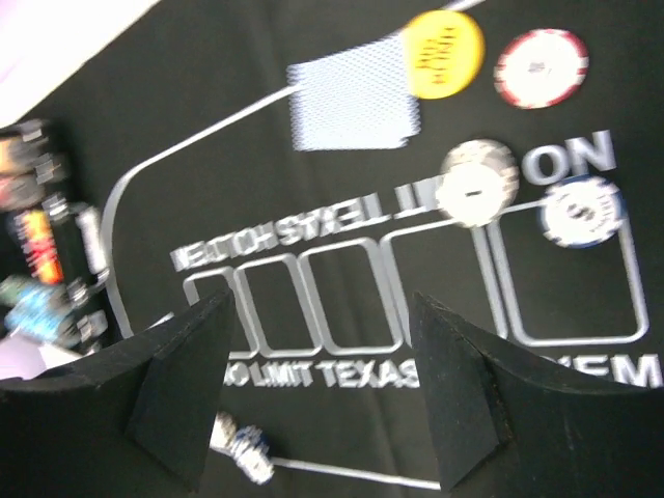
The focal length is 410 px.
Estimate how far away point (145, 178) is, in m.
0.43
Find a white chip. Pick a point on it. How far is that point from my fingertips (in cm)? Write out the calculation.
Where the fingertips would meet: at (321, 299), depth ≈ 14.9 cm
White chip: at (582, 212), depth ≈ 22.3 cm
Ahead = object depth - fingertip depth = 22.3 - 14.9 = 7.4 cm
Right of the fingertips ≈ 14.2 cm
Down from the fingertips ≈ -3.8 cm
Total distance = √(ahead² + right² + down²) = √(7.4² + 14.2² + (-3.8)²) = 16.5 cm
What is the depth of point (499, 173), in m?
0.24
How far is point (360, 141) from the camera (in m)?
0.29
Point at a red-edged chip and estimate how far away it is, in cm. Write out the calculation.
Location: (541, 70)
Edge pixels: (514, 41), (569, 96)
Apparent size = √((569 - 514)² + (96 - 41)²) = 78 px
Actual size ≈ 4.4 cm
Distance = focal length · actual size / apparent size = 410 · 4.4 / 78 = 23.1 cm
